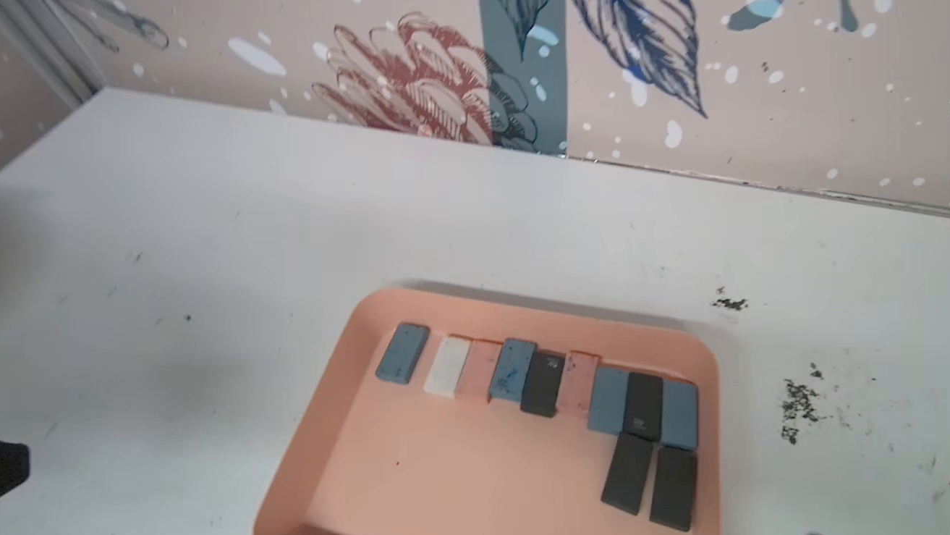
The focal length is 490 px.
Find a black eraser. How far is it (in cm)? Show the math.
Location: (546, 363)
Endpoints: (536, 414), (548, 353)
Size in the image = √((548 − 536)² + (414 − 353)²) = 62 px
Actual size ≈ 4.4 cm
Depth = focal length × actual size ÷ size in the image = 490 × 4.4 ÷ 62 = 34.8 cm
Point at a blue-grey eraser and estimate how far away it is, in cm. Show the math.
Location: (411, 336)
Endpoints: (390, 381), (415, 324)
Size in the image = √((415 − 390)² + (381 − 324)²) = 62 px
Actual size ≈ 4.6 cm
Depth = focal length × actual size ÷ size in the image = 490 × 4.6 ÷ 62 = 36.4 cm
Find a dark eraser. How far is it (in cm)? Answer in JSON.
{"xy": [628, 472], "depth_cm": 32.5}
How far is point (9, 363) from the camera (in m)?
0.39
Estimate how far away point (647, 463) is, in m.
0.33
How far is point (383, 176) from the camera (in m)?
0.51
